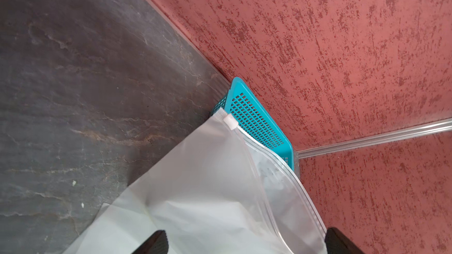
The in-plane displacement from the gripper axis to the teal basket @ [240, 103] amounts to 1.6 cm left and 4.4 cm down.
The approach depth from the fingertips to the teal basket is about 39.9 cm.
